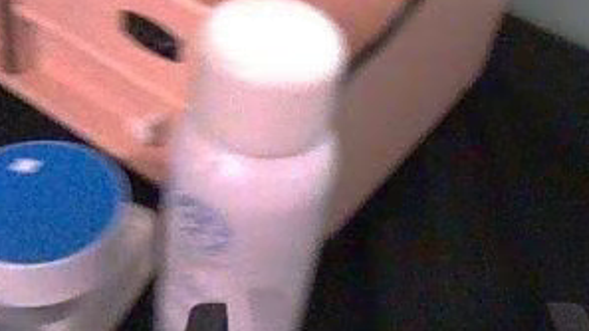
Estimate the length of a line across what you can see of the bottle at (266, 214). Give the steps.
Actual span ≈ 4.4 cm
Edge pixels: (162, 196), (326, 225)
Span in the image = √((326 − 162)² + (225 − 196)²) = 167 px
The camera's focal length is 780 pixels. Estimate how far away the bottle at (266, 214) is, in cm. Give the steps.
Depth = focal length × actual span / span in the image = 780 × 4.4 / 167 = 20.6 cm
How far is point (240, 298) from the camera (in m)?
0.210
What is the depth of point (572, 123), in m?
0.419
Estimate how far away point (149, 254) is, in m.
0.278
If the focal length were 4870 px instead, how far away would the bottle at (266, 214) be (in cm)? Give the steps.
Depth = focal length × actual span / span in the image = 4870 × 4.4 / 167 = 128.3 cm
